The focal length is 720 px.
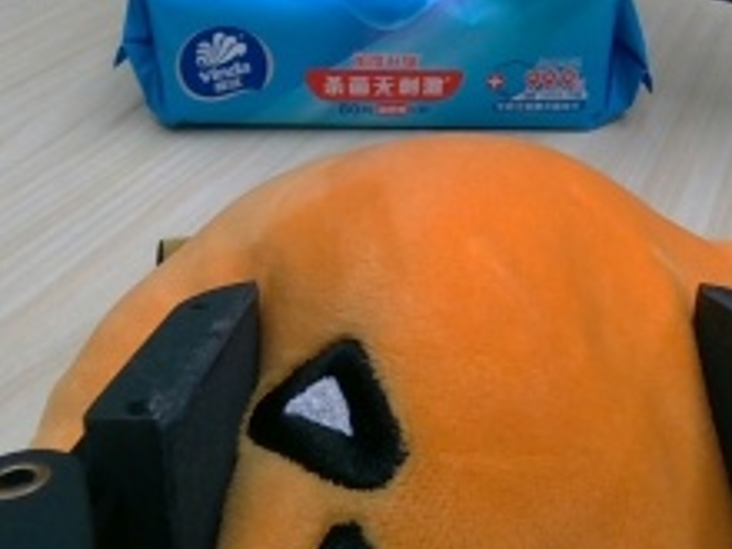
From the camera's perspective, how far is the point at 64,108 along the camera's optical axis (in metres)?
0.32

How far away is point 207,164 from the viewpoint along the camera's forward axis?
28.8cm

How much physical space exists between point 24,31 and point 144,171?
0.15 metres

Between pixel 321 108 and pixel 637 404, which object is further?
pixel 321 108

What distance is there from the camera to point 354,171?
3.90 inches

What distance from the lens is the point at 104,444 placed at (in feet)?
0.22

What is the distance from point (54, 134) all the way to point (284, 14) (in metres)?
0.11

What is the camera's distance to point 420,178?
0.308 ft

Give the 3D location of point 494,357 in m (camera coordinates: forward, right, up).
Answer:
(0.081, 0.015, -0.009)

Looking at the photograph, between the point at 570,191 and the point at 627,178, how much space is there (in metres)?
0.20

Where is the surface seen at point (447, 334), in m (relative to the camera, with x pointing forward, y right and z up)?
(0.082, 0.009, -0.007)

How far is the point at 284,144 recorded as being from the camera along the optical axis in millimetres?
299

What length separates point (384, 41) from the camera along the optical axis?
0.27 m

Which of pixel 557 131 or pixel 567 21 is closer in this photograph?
pixel 567 21

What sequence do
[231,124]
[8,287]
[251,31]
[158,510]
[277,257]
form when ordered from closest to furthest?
[158,510]
[277,257]
[8,287]
[251,31]
[231,124]

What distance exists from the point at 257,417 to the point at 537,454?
0.03 metres

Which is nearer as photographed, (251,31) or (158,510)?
(158,510)

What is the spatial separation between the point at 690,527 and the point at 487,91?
0.23 meters

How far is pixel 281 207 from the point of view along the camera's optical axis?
0.10 meters

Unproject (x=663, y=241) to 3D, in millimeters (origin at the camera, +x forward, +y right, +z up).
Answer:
(117, 50, 6)

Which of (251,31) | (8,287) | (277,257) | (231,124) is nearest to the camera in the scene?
(277,257)

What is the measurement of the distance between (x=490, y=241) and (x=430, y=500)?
0.03 m

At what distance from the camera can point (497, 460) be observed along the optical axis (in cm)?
7.7
